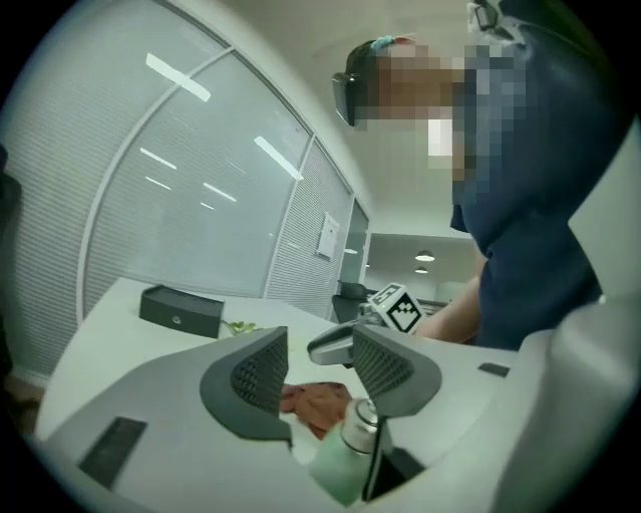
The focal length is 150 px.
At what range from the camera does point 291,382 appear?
0.266 m

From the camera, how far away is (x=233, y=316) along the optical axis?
0.486 m

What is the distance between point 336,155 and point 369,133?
3.990 feet

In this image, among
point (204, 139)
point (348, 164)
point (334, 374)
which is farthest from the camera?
point (348, 164)

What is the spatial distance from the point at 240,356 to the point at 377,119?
293.4 cm

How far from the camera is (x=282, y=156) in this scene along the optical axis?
1005mm

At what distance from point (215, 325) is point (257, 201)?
2.686ft

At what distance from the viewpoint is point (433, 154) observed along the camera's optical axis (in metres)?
1.998

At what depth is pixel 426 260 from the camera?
2.784 m

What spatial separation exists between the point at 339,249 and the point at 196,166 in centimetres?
161.5

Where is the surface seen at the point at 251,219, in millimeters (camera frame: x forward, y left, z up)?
(926, 452, 243)

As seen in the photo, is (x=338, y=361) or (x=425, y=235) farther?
(x=425, y=235)

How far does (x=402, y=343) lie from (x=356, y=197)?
2.267m

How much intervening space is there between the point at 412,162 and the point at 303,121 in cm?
234.3

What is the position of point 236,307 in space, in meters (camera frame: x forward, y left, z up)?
(0.574, 0.354, -0.216)

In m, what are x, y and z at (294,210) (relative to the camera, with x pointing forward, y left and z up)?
(1.200, 0.213, 0.378)

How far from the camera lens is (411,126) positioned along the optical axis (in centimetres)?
171.7

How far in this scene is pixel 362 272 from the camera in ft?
8.625

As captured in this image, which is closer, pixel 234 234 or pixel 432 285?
pixel 234 234

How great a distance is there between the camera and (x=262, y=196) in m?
0.955

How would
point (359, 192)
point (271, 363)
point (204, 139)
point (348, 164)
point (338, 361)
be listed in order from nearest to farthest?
point (271, 363) < point (338, 361) < point (204, 139) < point (348, 164) < point (359, 192)

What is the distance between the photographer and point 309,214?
1352mm

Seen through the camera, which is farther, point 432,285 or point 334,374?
point 432,285
